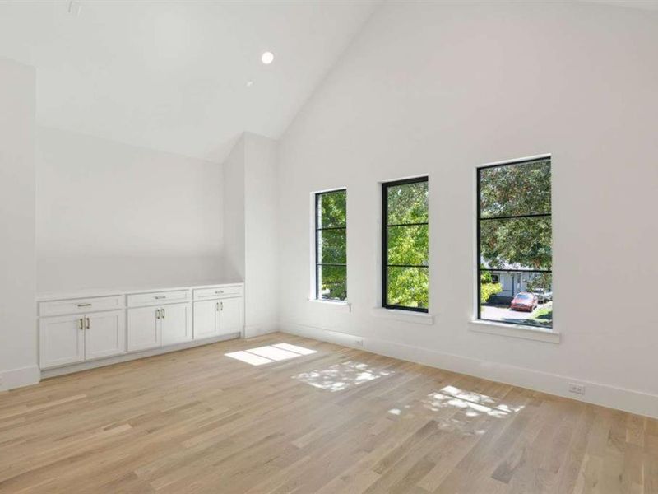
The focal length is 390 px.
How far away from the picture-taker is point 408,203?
15.9 feet

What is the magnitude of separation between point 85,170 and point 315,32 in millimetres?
3412

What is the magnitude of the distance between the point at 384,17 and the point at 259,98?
1.95 meters

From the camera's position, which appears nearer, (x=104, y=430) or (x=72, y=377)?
(x=104, y=430)

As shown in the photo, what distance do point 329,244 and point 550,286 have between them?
9.80 feet

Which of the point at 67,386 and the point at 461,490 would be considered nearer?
the point at 461,490

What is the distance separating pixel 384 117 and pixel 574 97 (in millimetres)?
2085

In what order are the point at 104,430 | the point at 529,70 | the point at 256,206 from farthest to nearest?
the point at 256,206, the point at 529,70, the point at 104,430

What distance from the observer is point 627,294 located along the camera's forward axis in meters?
3.28

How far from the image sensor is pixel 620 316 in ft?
10.9

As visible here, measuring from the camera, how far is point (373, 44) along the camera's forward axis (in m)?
5.08

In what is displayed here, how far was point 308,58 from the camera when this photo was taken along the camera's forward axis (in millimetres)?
5259

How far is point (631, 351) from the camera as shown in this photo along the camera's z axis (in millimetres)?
3257

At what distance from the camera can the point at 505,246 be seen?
404 cm

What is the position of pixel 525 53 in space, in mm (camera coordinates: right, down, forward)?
(1907, -1877, 3805)

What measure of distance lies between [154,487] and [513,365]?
10.7 feet

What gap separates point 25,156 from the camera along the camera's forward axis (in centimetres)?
391

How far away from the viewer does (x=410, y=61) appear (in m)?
4.69

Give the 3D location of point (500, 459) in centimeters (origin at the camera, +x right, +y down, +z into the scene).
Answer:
(111, 138, 253)

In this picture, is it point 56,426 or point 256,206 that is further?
point 256,206

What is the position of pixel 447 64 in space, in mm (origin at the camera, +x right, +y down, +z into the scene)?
(1319, -2039, 4364)

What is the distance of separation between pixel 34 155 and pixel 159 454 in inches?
130

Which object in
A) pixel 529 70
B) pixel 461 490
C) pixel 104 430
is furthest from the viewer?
pixel 529 70
